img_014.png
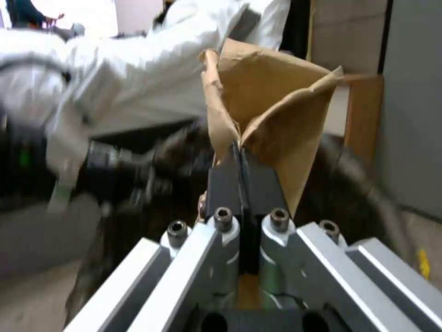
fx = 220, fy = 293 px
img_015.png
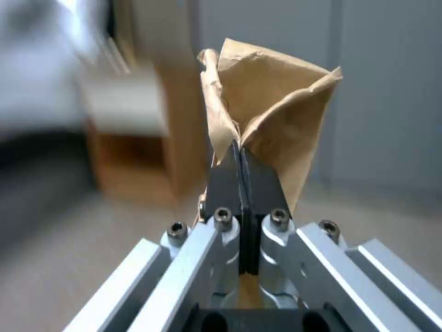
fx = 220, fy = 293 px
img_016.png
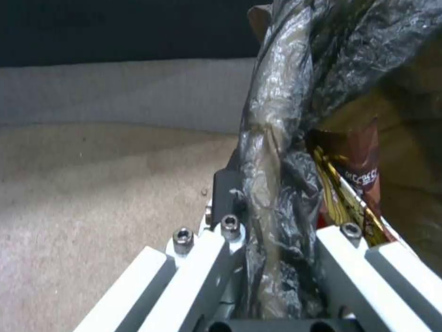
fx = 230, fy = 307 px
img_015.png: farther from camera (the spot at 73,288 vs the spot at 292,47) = The spot at 292,47.
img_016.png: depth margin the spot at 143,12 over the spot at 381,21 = 10.6 inches.
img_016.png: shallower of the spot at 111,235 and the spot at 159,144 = The spot at 111,235.
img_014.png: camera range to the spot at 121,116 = 28.1 inches.
